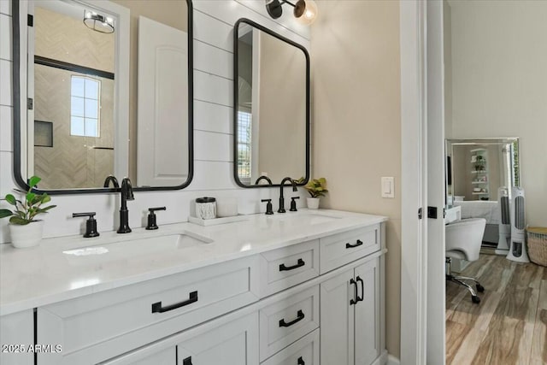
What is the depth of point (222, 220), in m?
1.456
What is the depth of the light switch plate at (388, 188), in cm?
173.8
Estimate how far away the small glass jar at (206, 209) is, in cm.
147.4
